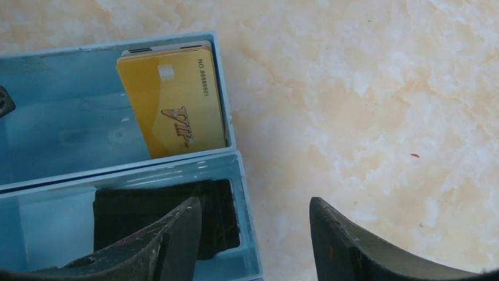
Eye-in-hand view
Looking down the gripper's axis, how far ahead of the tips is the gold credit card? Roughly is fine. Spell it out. eight centimetres
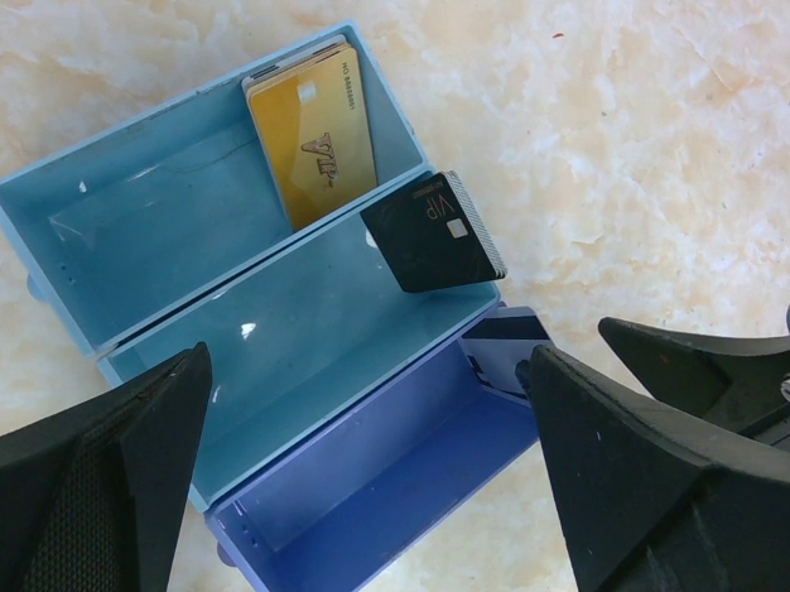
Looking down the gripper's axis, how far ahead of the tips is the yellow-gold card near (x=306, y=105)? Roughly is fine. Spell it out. fourteen centimetres
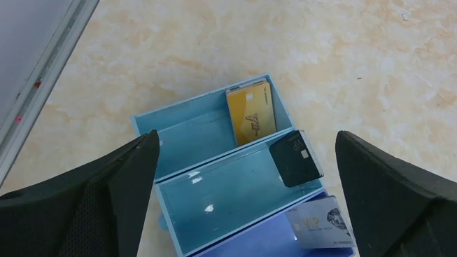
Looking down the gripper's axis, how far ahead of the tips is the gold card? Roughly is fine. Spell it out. fifteen centimetres
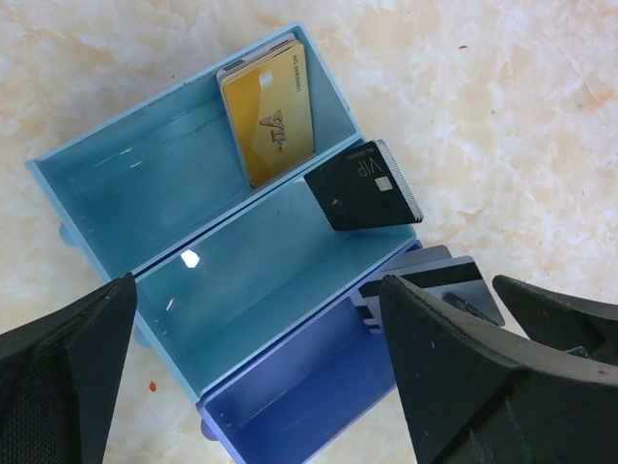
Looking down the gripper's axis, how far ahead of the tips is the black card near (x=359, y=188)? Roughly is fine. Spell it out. eleven centimetres
